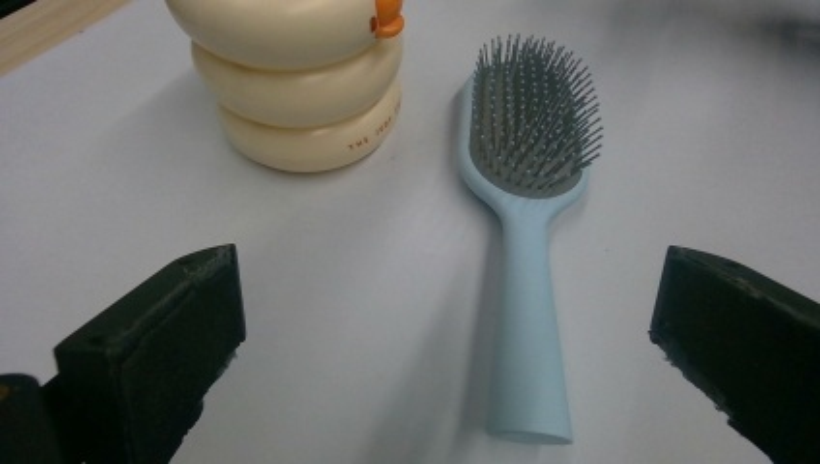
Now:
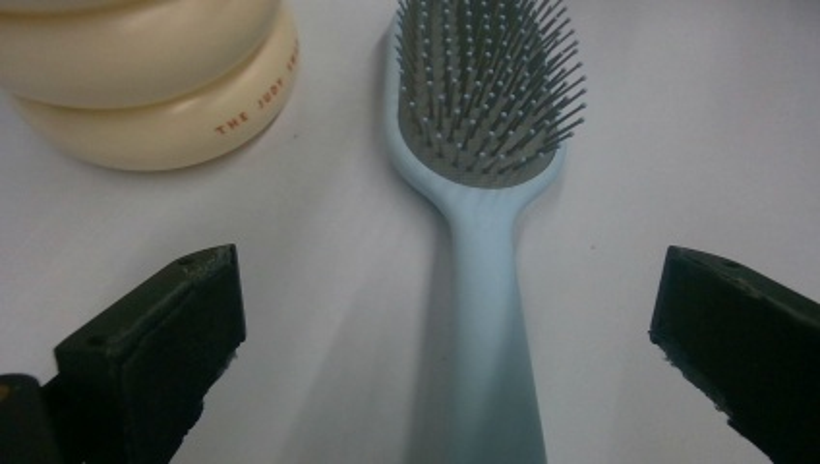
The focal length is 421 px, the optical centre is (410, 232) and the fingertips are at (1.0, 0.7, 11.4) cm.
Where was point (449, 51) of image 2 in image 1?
[508, 104]
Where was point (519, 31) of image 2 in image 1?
[557, 95]
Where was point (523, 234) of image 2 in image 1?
[554, 237]
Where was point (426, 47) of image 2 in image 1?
[492, 101]
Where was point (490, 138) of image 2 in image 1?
[533, 163]
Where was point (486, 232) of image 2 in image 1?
[527, 231]
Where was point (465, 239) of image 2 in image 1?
[512, 234]
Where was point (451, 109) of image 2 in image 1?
[507, 143]
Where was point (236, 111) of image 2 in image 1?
[361, 135]
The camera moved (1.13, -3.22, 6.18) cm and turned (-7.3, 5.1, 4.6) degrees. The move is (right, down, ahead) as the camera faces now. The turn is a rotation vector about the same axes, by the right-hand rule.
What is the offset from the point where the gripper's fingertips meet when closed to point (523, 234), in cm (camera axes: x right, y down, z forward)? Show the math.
Same point in image 1: (554, 237)
Lens distortion: small
Without the rotation = (554, 237) rotated by (7.3, -5.1, -4.6) degrees = (512, 174)
Parallax in y = 174 − 234 = -60 px
Pixels from centre = 174 − 232 = -58 px
Depth = (focal length × move down − pixels from centre × move ahead) / parallax = (421 × (-3.22) − (-58) × 6.18) / (-60) = (-1355.62 − (-358.44)) / (-60) = -997.18 / (-60) = 16.6 cm
Right of the camera = (x − centre x) × depth / focal length = (523 − 410) × 16.6 / 421 = 4.5 cm
Down from the camera = (y − centre y) × depth / focal length = (234 − 232) × 16.6 / 421 = 0.1 cm
Offset = (right, down, depth) − fingertips = (4.5, 0.1, 16.6) − (1.0, 0.7, 11.4) = (3.5, -0.6, 5.2) cm
Between the fingers? no
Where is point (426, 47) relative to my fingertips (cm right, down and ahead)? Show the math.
Same point in image 1: (492, 101)
Lens distortion: small
Without the rotation = (492, 101) rotated by (7.3, -5.1, -4.6) degrees = (443, 36)
Parallax in x = 443 − 426 = 17 px
Pixels from centre = 443 − 410 = 33 px
Depth = (focal length × move right − pixels from centre × move ahead) / parallax = (421 × 1.13 − 33 × 6.18) / 17 = (475.73 − 203.94) / 17 = 271.79 / 17 = 16.0 cm
Right of the camera = (x − centre x) × depth / focal length = (426 − 410) × 16.0 / 421 = 0.6 cm
Down from the camera = (y − centre y) × depth / focal length = (47 − 232) × 16.0 / 421 = -7.0 cm
Offset = (right, down, depth) − fingertips = (0.6, -7.0, 16.0) − (1.0, 0.7, 11.4) = (-0.4, -7.7, 4.6) cm
Between the fingers? no
